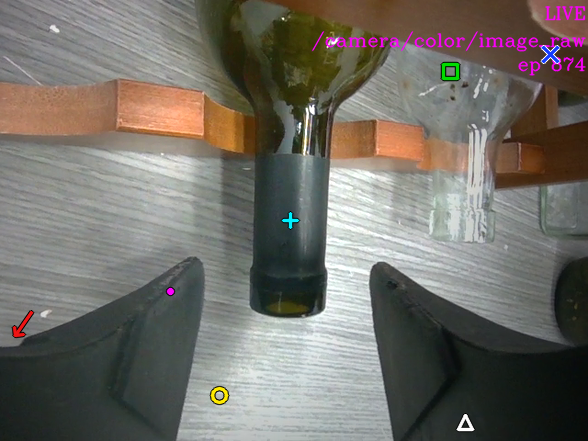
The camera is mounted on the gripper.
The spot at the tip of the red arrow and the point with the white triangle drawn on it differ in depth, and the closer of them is the point with the white triangle drawn on it.
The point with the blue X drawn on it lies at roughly 2.8 in from the camera.
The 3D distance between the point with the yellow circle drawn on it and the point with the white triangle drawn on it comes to 4.9 in.
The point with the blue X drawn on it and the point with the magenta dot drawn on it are 4.0 in apart.
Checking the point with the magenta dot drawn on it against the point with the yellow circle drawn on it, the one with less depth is the point with the magenta dot drawn on it.
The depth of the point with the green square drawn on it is 6.7 in.
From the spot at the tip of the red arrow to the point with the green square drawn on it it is 7.7 in.
